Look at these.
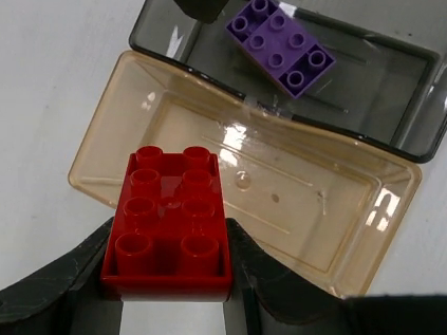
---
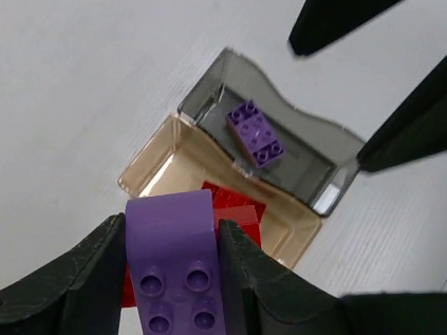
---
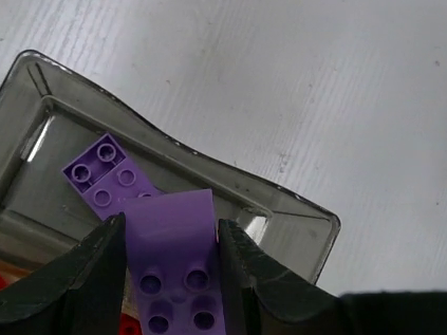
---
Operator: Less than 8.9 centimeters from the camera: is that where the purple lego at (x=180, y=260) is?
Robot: No
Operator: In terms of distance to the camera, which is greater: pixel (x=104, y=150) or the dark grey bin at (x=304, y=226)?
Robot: Between pixel (x=104, y=150) and the dark grey bin at (x=304, y=226), the greater distance from the camera belongs to the dark grey bin at (x=304, y=226).
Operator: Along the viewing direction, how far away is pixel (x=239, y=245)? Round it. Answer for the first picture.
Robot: Seen from the camera, pixel (x=239, y=245) lies at a depth of 11 centimeters.
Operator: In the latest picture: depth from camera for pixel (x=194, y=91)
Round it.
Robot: Looking through the camera, pixel (x=194, y=91) is about 24 centimeters away.
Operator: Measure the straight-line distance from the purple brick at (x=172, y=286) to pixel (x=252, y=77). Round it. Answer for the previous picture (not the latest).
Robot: The Euclidean distance from the purple brick at (x=172, y=286) to pixel (x=252, y=77) measures 30 centimeters.
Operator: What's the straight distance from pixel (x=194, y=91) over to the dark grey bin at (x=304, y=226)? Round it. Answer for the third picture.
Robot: Between pixel (x=194, y=91) and the dark grey bin at (x=304, y=226), the distance is 11 centimeters.
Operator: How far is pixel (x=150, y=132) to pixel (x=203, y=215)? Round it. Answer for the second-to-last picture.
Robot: The 3D distance between pixel (x=150, y=132) and pixel (x=203, y=215) comes to 28 centimeters.
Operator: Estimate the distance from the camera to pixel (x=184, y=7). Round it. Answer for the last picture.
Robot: The distance from the camera to pixel (x=184, y=7) comes out to 24 centimeters.
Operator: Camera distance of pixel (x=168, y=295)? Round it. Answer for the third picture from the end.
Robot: Pixel (x=168, y=295) has a depth from the camera of 10 centimeters.
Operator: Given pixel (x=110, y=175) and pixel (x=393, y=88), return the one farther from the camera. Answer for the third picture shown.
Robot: Measured from the camera, the farther of pixel (x=110, y=175) and pixel (x=393, y=88) is pixel (x=393, y=88).
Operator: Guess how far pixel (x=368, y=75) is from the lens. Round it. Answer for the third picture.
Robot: Pixel (x=368, y=75) has a depth from the camera of 28 centimeters.
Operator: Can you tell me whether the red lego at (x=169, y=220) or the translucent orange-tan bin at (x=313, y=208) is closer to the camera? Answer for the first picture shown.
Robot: Of the red lego at (x=169, y=220) and the translucent orange-tan bin at (x=313, y=208), the lower depth value goes to the red lego.
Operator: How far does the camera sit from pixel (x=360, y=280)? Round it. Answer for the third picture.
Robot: The z-distance from the camera to pixel (x=360, y=280) is 28 centimeters.
